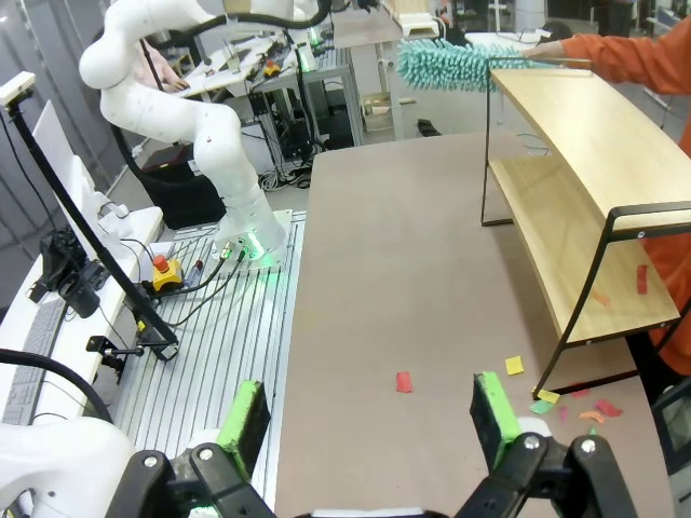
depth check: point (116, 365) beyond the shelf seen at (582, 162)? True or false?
true
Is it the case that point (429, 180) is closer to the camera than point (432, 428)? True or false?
false
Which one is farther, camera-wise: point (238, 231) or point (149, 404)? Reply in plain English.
Of point (238, 231) and point (149, 404), the camera is farther from point (238, 231).
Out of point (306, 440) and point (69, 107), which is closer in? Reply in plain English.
Checking point (306, 440) against point (69, 107), the one with less depth is point (306, 440).
